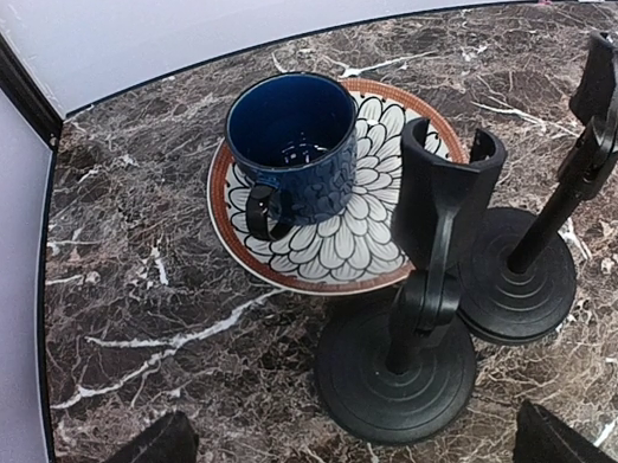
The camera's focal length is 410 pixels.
(1) How broad is the blue cup?
A) 4 cm B) 8 cm
Solution: B
(2) Estimate the actual length of the blue cup.
A) 18 cm B) 7 cm C) 11 cm D) 4 cm
Solution: C
